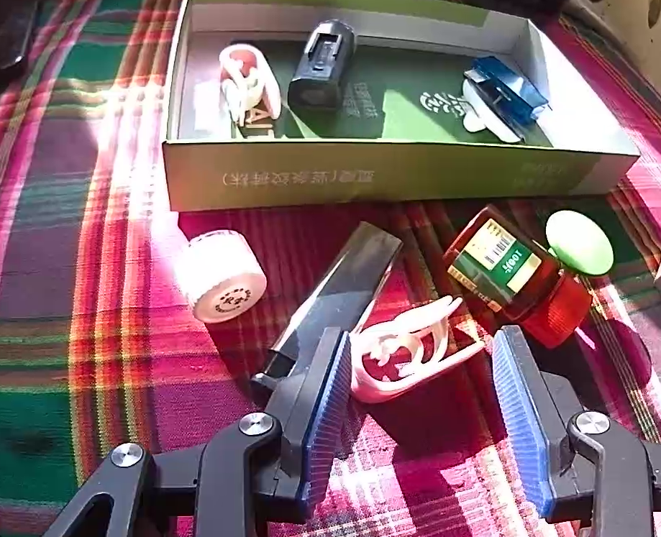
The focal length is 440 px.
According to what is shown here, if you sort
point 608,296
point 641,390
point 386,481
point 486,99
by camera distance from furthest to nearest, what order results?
point 486,99 > point 608,296 > point 641,390 > point 386,481

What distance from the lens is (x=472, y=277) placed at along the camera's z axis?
15.5 centimetres

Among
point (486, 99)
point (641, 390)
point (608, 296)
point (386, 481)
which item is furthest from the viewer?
point (486, 99)

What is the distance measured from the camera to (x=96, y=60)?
210 millimetres

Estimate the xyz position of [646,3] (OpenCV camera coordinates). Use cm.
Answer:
(43.7, -37.8, 42.8)

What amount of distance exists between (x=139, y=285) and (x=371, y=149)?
98 mm

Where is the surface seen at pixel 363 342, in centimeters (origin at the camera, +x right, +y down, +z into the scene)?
(1.0, 2.3, 13.5)

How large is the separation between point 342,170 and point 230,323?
69 millimetres

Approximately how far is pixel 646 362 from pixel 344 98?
0.664 ft

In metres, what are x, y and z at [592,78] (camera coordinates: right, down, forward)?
(0.227, -0.167, 0.315)

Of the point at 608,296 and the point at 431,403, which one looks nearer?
the point at 431,403

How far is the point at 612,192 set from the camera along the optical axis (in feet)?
0.741

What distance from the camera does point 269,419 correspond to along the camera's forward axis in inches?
3.31

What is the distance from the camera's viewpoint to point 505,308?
15.1 cm

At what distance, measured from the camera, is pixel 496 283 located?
0.149 meters

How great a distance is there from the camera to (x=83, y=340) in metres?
0.134

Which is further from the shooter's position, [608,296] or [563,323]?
[608,296]

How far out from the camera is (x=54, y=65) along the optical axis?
0.664 feet

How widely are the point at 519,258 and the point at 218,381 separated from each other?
4.36 inches

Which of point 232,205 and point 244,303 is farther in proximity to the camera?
point 232,205

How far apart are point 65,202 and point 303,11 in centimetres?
17.7

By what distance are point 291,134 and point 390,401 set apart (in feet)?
0.413

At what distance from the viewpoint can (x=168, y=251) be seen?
0.159 m
